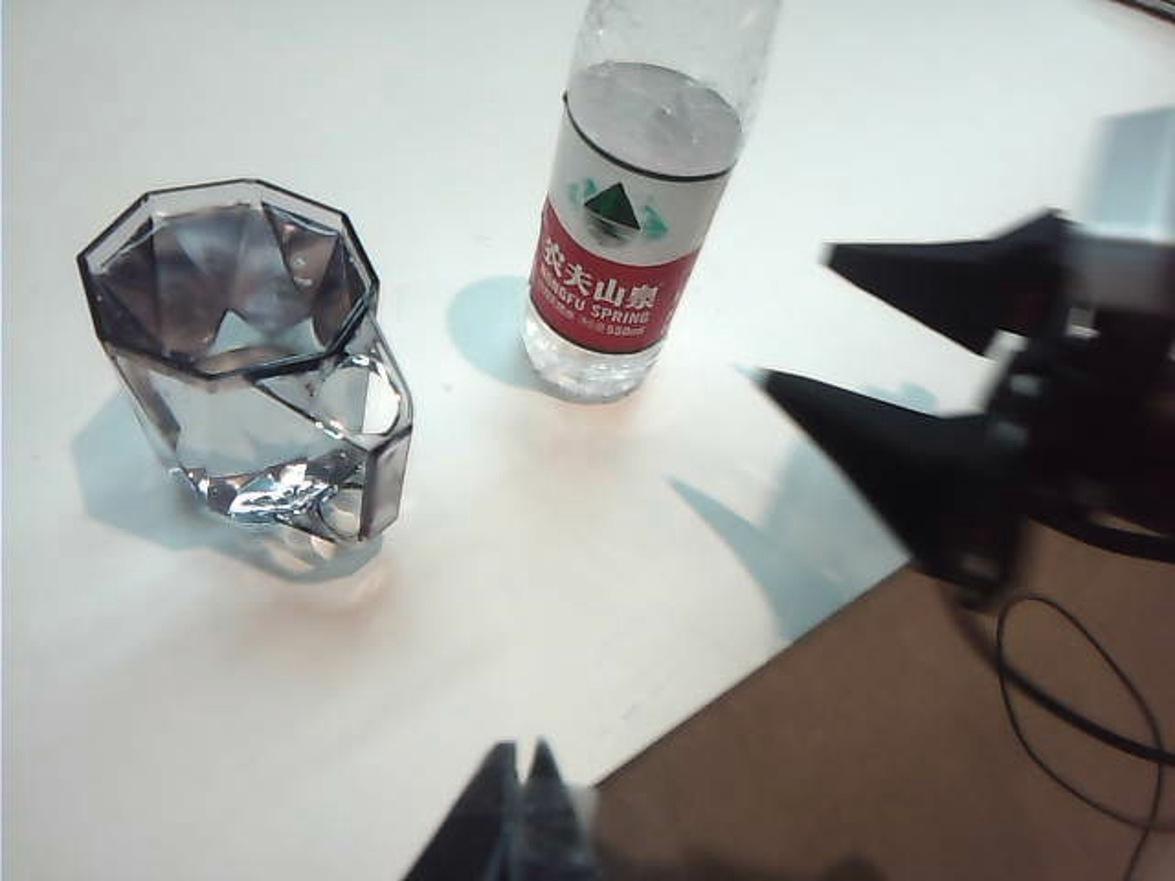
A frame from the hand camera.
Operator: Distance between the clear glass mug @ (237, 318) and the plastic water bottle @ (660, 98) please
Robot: roughly 162 millimeters
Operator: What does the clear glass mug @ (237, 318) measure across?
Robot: Looks like 74 millimeters.
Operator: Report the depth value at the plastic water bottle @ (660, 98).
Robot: Approximately 269 millimeters.
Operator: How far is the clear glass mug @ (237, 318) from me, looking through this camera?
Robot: It's roughly 292 millimeters from the lens.
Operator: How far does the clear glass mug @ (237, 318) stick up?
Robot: It stands 103 millimeters high.
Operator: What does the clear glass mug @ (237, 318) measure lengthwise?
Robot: close to 120 millimeters
